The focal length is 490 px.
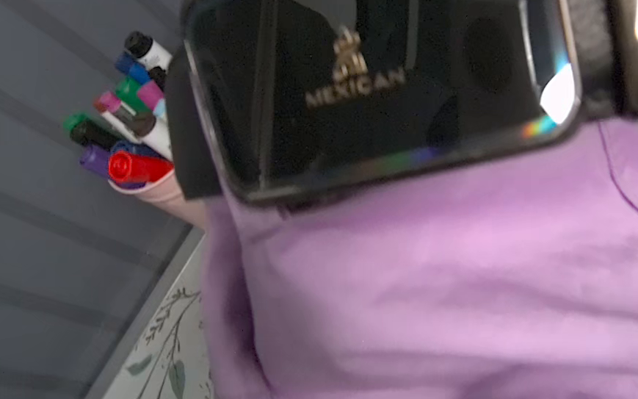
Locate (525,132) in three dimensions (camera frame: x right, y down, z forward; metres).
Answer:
(0.032, -0.010, 0.071)

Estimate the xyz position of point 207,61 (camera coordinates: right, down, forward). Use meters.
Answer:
(-0.019, -0.024, 0.092)

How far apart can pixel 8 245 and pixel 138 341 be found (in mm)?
117

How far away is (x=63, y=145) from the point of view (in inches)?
15.58

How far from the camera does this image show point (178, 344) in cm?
41.5

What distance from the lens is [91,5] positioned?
372 millimetres

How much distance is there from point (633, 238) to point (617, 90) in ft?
0.335

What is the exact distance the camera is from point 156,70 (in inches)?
12.60

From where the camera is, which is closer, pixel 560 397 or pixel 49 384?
pixel 560 397

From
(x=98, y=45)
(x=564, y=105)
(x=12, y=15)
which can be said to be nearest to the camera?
(x=564, y=105)

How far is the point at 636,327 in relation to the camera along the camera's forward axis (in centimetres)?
13.2

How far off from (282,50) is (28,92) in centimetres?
34.4

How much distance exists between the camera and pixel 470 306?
12.6cm

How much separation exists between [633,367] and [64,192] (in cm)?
39.3

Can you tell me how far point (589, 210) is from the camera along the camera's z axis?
0.144 meters

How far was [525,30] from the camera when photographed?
6.8 centimetres

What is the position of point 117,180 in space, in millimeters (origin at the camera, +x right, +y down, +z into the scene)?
(-109, -11, 297)

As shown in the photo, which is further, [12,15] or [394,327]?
[12,15]

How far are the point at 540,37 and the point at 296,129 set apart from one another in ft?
0.138

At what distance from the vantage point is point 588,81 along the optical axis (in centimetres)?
6.9

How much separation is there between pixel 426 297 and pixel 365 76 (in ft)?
0.211

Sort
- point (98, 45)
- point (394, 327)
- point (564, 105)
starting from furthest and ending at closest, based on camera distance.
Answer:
point (98, 45), point (394, 327), point (564, 105)

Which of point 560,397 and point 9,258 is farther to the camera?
point 9,258
